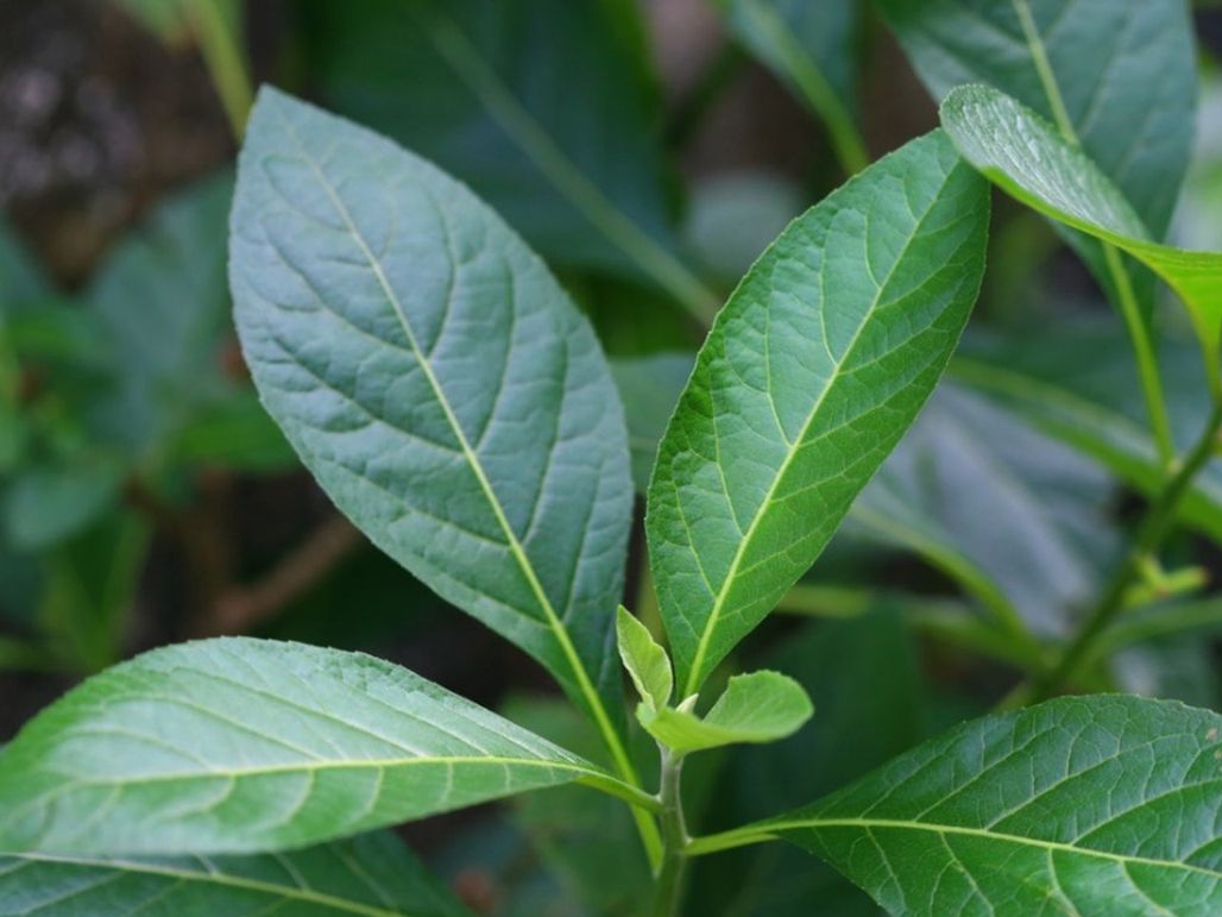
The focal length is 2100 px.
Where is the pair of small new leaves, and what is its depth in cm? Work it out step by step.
Location: (728, 714)
Edges: (624, 667), (798, 729)
Apparent size = √((798 − 624)² + (729 − 667)²) = 185 px
Physical size ≈ 2.4 cm
Depth = focal length × physical size ÷ apparent size = 2100 × 2.4 ÷ 185 = 27.2 cm
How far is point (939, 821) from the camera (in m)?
0.30
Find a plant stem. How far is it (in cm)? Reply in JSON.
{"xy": [1140, 544], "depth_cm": 38.7}
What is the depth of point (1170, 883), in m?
0.28
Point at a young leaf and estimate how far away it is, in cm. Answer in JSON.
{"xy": [1131, 848], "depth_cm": 28.3}
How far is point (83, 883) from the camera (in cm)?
31.3
